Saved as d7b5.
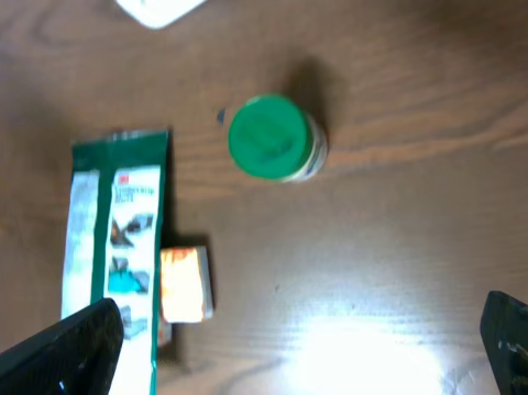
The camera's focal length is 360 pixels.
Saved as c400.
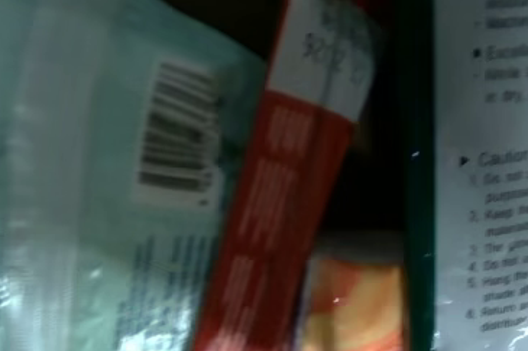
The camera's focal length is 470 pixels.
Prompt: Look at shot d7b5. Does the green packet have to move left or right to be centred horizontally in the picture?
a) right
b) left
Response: a) right

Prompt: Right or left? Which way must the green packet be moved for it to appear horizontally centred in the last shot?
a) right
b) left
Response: a) right

